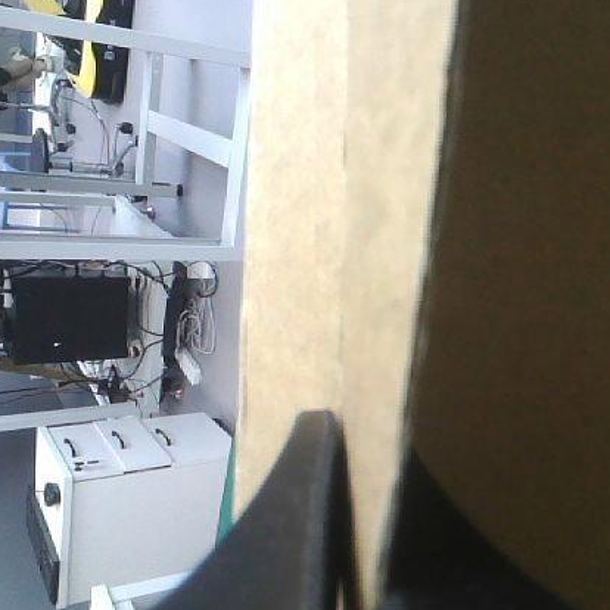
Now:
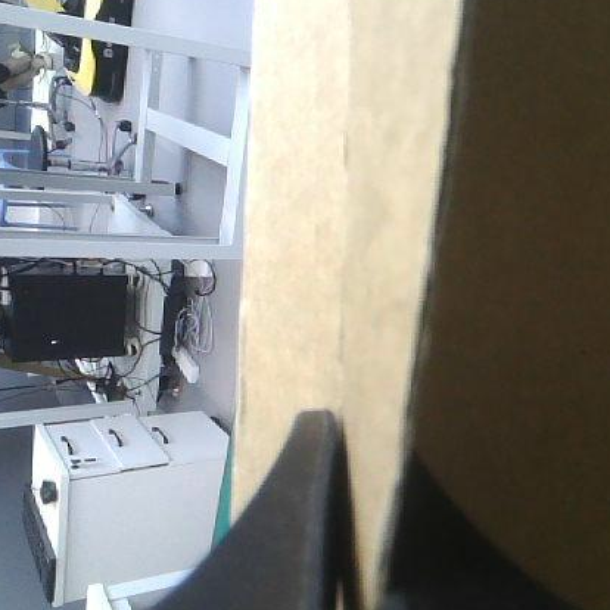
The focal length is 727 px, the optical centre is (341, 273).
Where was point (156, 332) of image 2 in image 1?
[159, 333]
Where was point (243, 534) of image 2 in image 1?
on the gripper
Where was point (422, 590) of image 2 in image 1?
on the gripper
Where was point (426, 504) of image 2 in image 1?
on the gripper
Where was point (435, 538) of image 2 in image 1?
on the gripper
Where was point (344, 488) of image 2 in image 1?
on the gripper
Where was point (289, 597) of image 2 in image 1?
on the gripper
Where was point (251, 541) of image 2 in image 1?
on the gripper
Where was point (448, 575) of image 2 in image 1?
on the gripper
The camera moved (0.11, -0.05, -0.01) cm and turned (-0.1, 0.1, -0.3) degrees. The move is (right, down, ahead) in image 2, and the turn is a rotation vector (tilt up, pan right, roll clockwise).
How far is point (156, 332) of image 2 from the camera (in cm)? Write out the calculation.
Match in image 1: (159, 333)
Lens distortion: small
Without the rotation = (159, 333) rotated by (0.1, -0.1, 0.3) degrees = (157, 331)
Disparity in x = 157 − 156 = 1 px, too small to triangulate
Estimated depth ≈ 254.1 cm
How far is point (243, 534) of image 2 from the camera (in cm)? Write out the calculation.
Match in image 1: it moves with the camera, so can't triangulate
Estimated depth ≈ 8.1 cm
